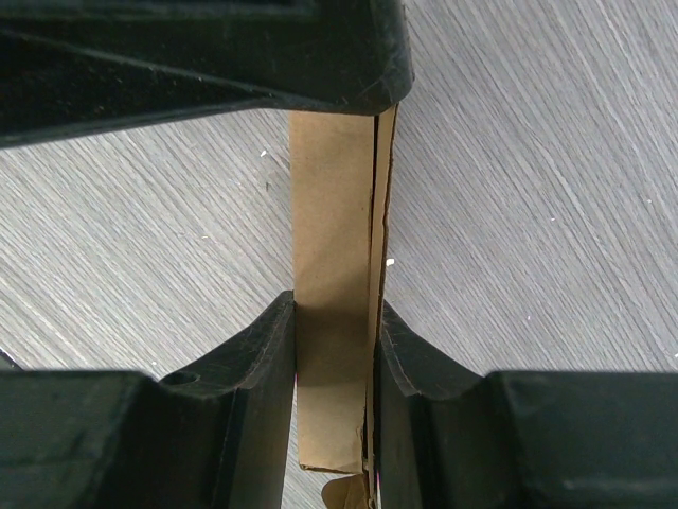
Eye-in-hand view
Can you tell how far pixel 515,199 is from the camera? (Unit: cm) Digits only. 20.2
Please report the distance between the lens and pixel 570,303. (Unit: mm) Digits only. 217
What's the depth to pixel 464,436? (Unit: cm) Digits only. 4.4
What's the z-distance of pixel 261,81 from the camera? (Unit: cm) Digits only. 6.9
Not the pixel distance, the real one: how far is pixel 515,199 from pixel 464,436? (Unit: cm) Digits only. 17.9
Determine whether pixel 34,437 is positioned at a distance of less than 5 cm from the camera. Yes
